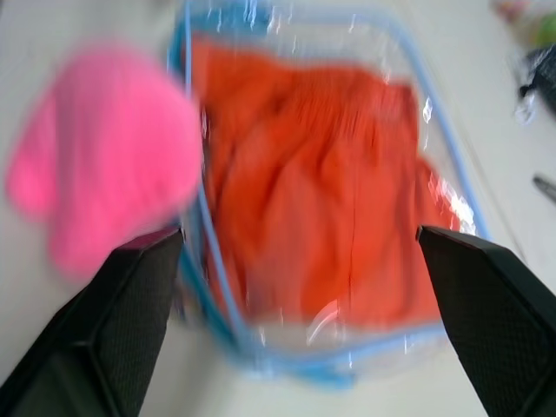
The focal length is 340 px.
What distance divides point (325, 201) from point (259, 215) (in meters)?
0.05

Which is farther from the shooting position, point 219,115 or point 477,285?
point 219,115

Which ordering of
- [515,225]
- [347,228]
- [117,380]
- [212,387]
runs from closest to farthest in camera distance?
[117,380] < [212,387] < [347,228] < [515,225]

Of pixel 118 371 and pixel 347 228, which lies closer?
pixel 118 371

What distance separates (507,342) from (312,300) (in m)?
0.14

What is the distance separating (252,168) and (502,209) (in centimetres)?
27.3

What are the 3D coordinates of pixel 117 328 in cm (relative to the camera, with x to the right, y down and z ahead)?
(-2.8, 2.2, 6.1)

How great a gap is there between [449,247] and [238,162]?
0.16 metres

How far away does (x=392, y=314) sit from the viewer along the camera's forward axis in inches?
8.31

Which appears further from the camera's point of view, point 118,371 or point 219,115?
point 219,115

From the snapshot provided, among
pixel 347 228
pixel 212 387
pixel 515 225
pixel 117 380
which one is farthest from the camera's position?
pixel 515 225

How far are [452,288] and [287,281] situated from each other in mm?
123

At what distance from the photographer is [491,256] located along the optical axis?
0.07 meters

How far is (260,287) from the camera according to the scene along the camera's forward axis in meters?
0.20

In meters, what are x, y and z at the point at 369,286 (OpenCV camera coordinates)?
(0.060, 0.049, 0.214)

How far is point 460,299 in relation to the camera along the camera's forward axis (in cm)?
8.0

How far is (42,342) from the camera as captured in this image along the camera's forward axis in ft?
0.18

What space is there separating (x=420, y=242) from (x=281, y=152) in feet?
0.49

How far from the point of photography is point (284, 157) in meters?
0.24

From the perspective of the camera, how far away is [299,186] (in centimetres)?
22.8

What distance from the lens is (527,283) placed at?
0.06 m

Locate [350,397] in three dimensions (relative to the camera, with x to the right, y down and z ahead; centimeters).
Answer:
(4.3, 10.6, 19.0)

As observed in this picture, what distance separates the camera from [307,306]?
0.652 ft
